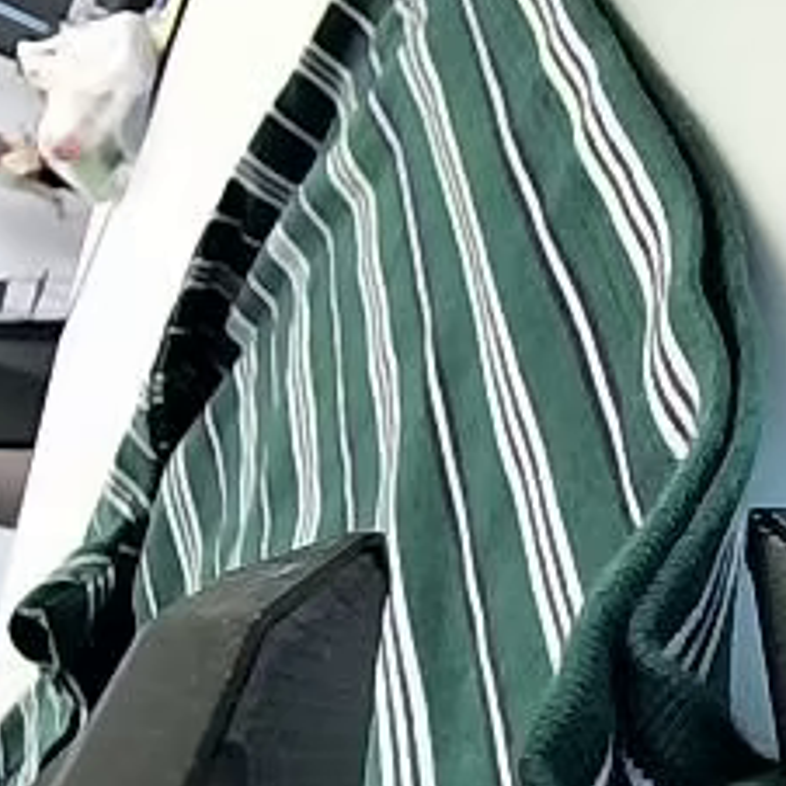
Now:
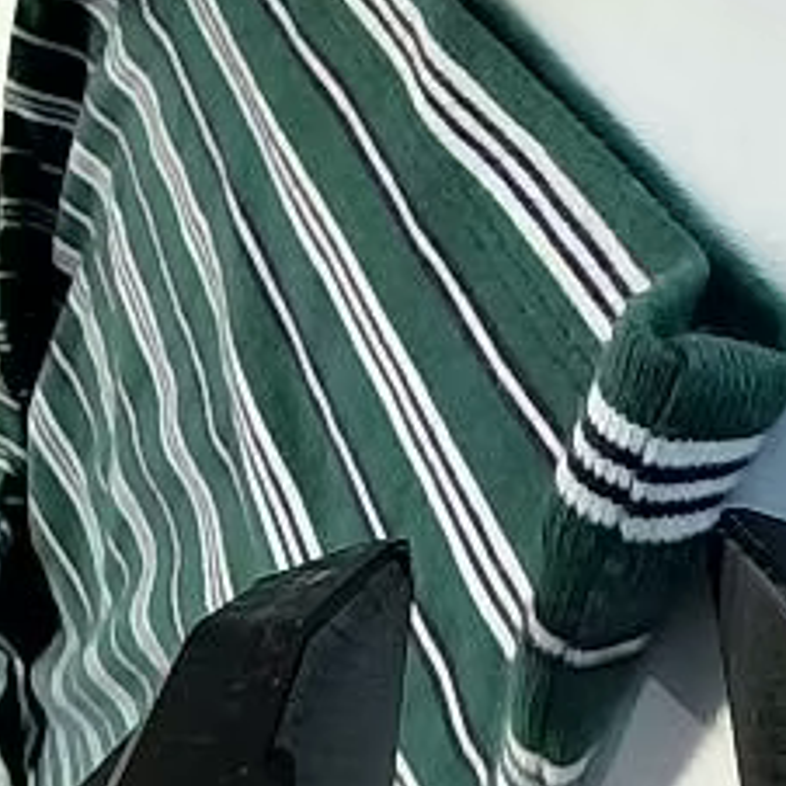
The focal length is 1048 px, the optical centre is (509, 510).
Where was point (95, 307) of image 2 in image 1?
[258, 390]
